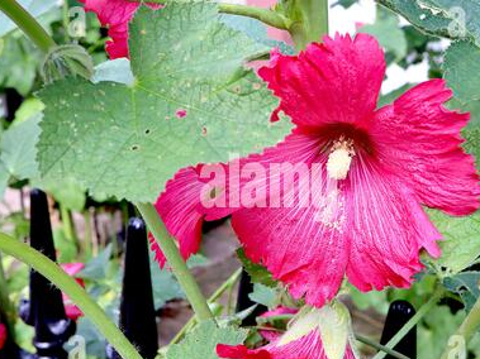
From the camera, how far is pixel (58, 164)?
Depth: 14.2 inches.
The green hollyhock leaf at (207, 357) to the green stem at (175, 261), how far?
About 1.4 inches, straight-line.
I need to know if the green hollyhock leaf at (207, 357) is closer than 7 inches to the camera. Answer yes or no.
No.
